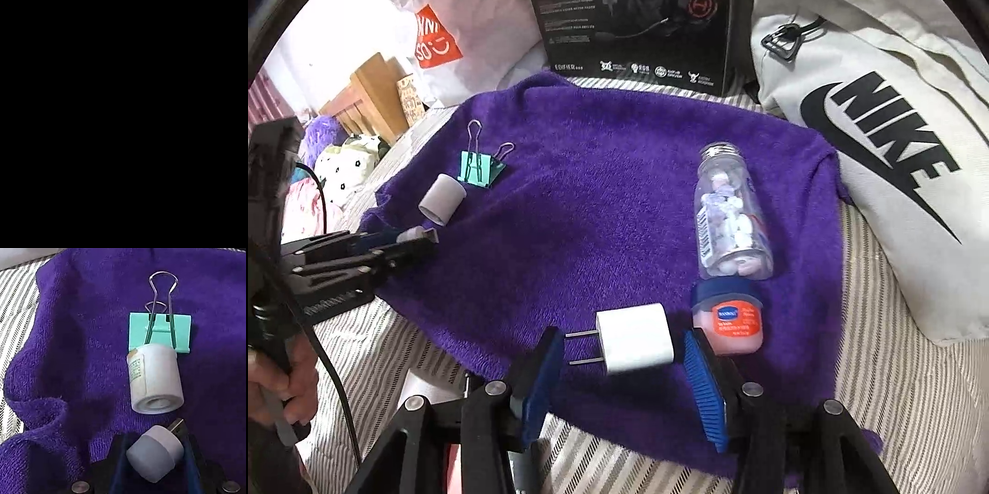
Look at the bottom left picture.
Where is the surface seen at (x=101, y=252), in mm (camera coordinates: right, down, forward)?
(-20, -98, 177)

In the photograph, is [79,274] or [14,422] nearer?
[14,422]

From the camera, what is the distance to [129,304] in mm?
182

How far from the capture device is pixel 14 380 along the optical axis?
0.364ft

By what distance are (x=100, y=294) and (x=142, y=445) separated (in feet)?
0.408

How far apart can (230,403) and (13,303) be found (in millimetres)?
205

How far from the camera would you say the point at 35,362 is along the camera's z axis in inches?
4.71

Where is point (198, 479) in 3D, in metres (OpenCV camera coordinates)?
(0.027, 0.041, 0.077)

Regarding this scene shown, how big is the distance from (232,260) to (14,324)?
204 mm

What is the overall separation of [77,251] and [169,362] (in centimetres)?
12.8

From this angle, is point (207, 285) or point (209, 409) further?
point (207, 285)

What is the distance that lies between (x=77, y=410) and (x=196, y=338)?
98 mm

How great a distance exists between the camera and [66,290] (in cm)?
16.2

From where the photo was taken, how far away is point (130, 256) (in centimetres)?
17.7

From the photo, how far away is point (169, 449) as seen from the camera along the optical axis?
0.340 feet

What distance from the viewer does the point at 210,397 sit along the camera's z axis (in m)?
0.139

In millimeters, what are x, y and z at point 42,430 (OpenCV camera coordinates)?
(-36, 25, 96)

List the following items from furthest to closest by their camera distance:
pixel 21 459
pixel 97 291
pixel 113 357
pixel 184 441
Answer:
pixel 97 291 → pixel 113 357 → pixel 184 441 → pixel 21 459

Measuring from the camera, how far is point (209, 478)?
77mm

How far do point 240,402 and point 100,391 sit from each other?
9.0cm

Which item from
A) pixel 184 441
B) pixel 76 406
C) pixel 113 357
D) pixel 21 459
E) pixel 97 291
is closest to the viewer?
pixel 21 459

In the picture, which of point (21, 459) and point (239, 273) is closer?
point (21, 459)

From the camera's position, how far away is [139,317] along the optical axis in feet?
0.493
